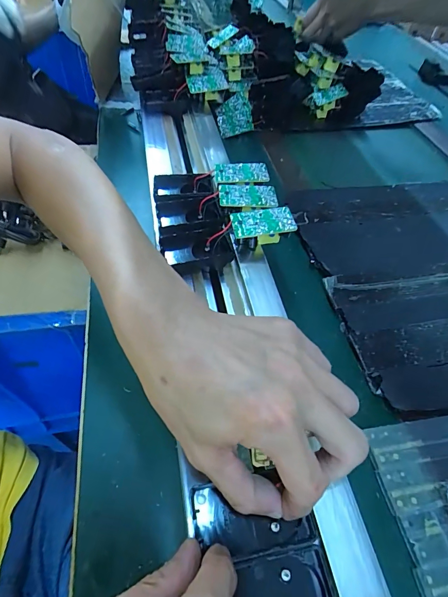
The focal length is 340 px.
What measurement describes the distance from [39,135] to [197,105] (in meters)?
0.340

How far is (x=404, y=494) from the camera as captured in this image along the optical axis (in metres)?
0.274

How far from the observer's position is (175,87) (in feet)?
1.796

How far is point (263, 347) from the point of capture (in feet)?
0.611

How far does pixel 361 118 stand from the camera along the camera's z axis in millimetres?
702

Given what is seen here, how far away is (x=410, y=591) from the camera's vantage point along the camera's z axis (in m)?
0.250

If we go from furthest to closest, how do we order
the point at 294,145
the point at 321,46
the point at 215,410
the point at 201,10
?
1. the point at 201,10
2. the point at 321,46
3. the point at 294,145
4. the point at 215,410

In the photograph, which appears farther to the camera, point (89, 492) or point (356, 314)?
point (356, 314)

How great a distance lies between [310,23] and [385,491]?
75.1 centimetres

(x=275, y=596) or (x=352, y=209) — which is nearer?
(x=275, y=596)

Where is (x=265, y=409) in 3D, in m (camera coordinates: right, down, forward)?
(0.019, 0.052, 0.157)

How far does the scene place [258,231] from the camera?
1.111 ft

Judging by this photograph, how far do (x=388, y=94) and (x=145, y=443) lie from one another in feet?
2.934

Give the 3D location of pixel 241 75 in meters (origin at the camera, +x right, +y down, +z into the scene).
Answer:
(0.033, -0.425, 0.639)

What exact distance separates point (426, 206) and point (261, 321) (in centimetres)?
45.3

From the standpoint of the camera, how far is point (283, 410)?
15.8 cm

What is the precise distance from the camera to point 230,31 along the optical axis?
66.3 centimetres

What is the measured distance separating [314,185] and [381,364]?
30.7cm

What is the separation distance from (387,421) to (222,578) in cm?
21.9

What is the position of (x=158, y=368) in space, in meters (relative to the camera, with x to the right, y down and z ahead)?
(-0.035, 0.038, 0.182)

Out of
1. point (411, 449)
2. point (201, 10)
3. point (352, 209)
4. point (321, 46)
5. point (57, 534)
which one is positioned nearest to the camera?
point (411, 449)

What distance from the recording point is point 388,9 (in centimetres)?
64.5

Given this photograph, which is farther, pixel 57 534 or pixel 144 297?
pixel 57 534
